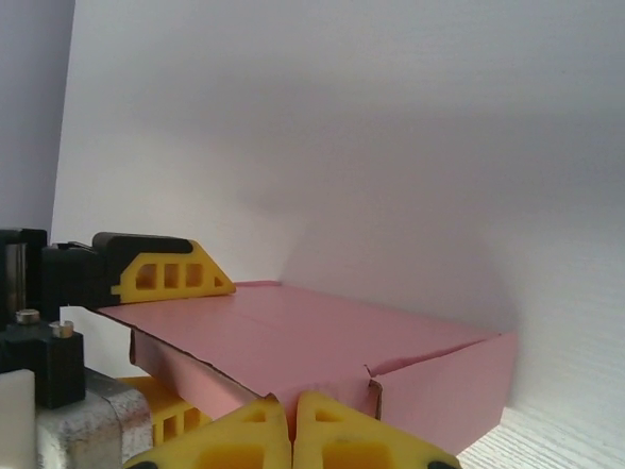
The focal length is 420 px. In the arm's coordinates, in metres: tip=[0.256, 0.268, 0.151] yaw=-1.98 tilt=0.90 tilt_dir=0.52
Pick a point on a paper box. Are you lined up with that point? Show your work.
Paper box: pixel (432, 377)
Going straight down, the gripper lands at: (350, 391)
Offset right in the picture: about 0.007 m
Offset up in the picture: about -0.001 m
Picture right, in the arm's axes = (cos(yaw), sin(yaw)) = (cos(-1.98), sin(-1.98)) = (-0.398, -0.917)
Picture up, in the arm's axes = (-sin(yaw), cos(yaw)) = (0.917, -0.398)
Move = offset right * picture right + offset up * picture up = 0.007 * (-0.398, -0.917) + (-0.001) * (0.917, -0.398) = (-0.004, -0.006) m
New position = tip + move = (0.256, 0.268) + (-0.004, -0.006) = (0.252, 0.262) m
Distance to move = sqrt((-0.004)^2 + (-0.006)^2) = 0.007 m
Lined up (within 0.02 m)? 0.007 < 0.02, so yes
